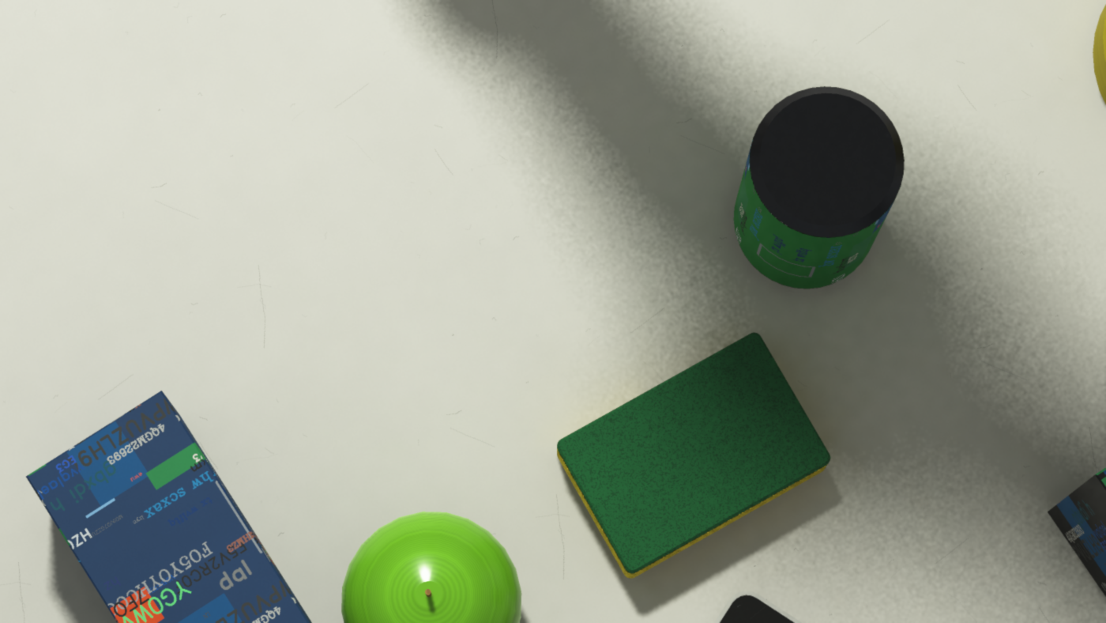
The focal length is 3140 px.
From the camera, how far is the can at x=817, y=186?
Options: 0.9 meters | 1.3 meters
1.3 meters
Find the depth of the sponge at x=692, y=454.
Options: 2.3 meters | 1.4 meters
1.4 meters
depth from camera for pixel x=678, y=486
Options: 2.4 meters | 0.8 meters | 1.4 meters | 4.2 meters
1.4 meters
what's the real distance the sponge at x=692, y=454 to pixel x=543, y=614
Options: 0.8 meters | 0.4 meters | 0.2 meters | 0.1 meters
0.1 meters
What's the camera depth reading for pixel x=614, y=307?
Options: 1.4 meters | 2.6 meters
1.4 meters
